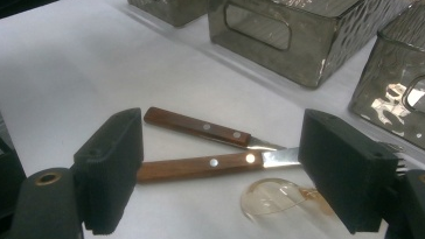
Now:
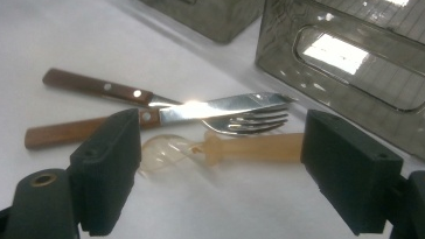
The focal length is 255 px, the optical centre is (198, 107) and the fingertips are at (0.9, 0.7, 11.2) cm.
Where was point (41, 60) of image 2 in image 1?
[138, 98]
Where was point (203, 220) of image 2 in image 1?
out of view
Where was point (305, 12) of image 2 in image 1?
[423, 63]
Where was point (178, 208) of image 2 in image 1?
out of view
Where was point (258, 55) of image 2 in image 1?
[353, 101]
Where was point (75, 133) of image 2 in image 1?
[181, 170]
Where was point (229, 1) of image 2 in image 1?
[324, 50]
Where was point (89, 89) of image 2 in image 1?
[187, 128]
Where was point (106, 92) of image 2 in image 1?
[204, 132]
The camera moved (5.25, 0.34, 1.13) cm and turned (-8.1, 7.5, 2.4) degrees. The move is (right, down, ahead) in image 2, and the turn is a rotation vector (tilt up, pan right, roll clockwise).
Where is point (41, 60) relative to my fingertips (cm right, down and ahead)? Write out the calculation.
Match in image 1: (138, 98)
Lens distortion: small
With the camera's turn undone = (138, 98) rotated by (8.1, -7.5, -2.4) degrees = (99, 64)
Shift in x = 99 - 41 = 58 px
Pixels from centre = 99 - 198 = -99 px
Depth = (focal length × move right - pixels from centre × move ahead) / shift = (255 × 5.25 - (-99) × 1.13) / 58 = (1338.75 - (-111.87)) / 58 = 1450.62 / 58 = 25.0 cm
Right of the camera = (x - centre x) × depth / focal length = (41 - 198) × 25.0 / 255 = -15.4 cm
Down from the camera = (y - centre y) × depth / focal length = (60 - 107) × 25.0 / 255 = -4.6 cm
From the fingertips = (right, down, depth) - fingertips = (-15.4, -4.6, 25.0) - (0.9, 0.7, 11.2) = (-16.3, -5.3, 13.8) cm
Between the fingers? no
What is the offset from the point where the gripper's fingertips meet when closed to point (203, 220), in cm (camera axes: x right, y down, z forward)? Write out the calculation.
Match in image 1: out of view, so can't triangulate
Estimated depth ≈ 15.5 cm
Right of the camera = (x - centre x) × depth / focal length = (203 - 198) × 15.5 / 255 = 0.3 cm
Down from the camera = (y - centre y) × depth / focal length = (220 - 107) × 15.5 / 255 = 6.9 cm
From the fingertips = (right, down, depth) - fingertips = (0.3, 6.9, 15.5) - (0.9, 0.7, 11.2) = (-0.6, 6.2, 4.3) cm
Between the fingers? no
